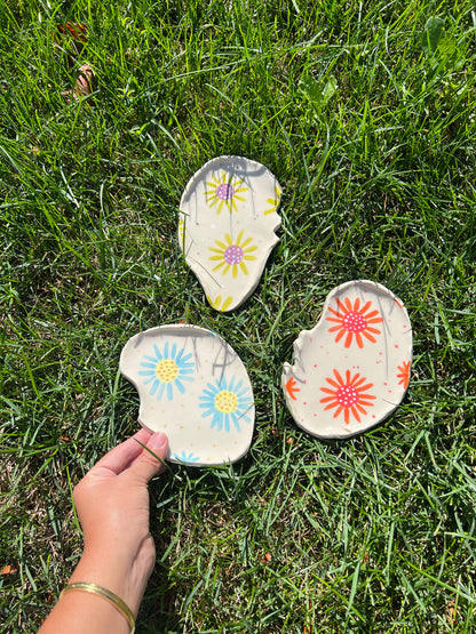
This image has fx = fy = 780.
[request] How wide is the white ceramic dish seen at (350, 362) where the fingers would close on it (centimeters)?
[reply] 11.5 cm wide.
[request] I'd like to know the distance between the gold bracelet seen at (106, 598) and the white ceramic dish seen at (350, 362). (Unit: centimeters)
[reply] It comes to 31.0 cm.
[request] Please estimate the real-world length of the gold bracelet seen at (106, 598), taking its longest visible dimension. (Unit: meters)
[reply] Roughly 0.058 m at its longest.
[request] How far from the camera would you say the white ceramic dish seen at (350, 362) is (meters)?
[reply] 0.756 m.
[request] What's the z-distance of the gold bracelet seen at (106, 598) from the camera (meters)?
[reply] About 0.642 m from the camera.
